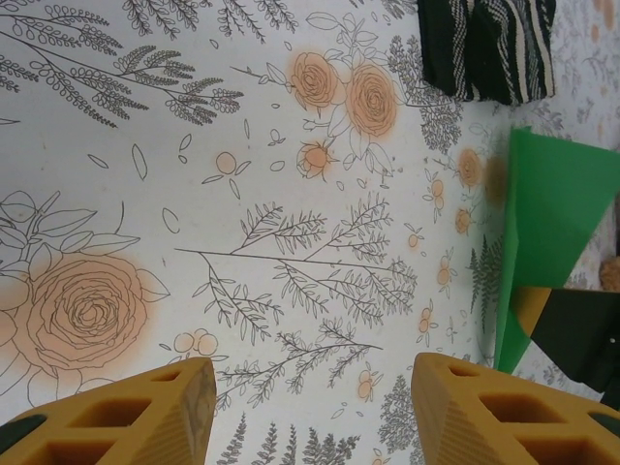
**Question:** How much further along its pointing direction must the tool tip go to reach the level of the green paper at (563, 181)? (Unit: centimeters)
**Answer:** 19.9 centimetres

**Question:** Sideways distance, fingertips to the green paper at (563, 181)? (Unit: centimeters)
**Answer:** Right by 18.5 centimetres

